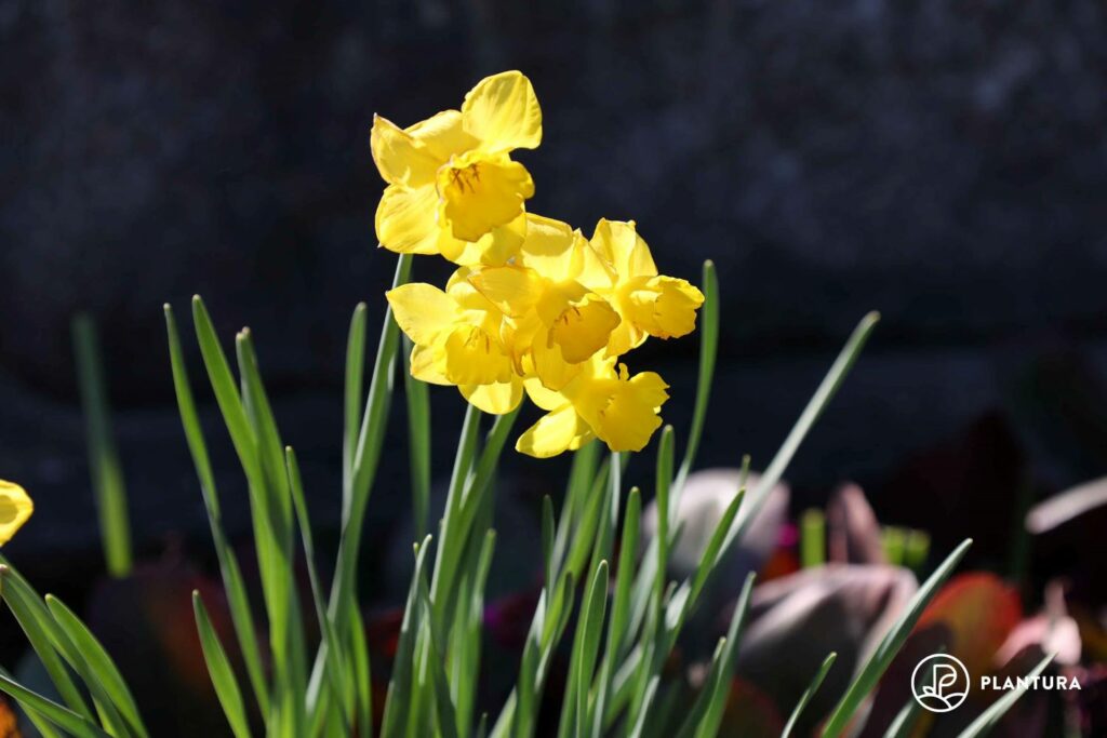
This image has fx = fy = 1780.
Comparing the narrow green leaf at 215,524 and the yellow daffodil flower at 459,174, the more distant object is the narrow green leaf.
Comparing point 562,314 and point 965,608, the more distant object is point 965,608.
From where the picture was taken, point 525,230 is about forty-five centimetres away.
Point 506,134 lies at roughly forty-five centimetres from the camera.
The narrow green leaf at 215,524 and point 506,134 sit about eighteen centimetres from each other.
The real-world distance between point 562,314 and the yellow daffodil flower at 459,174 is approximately four centimetres.
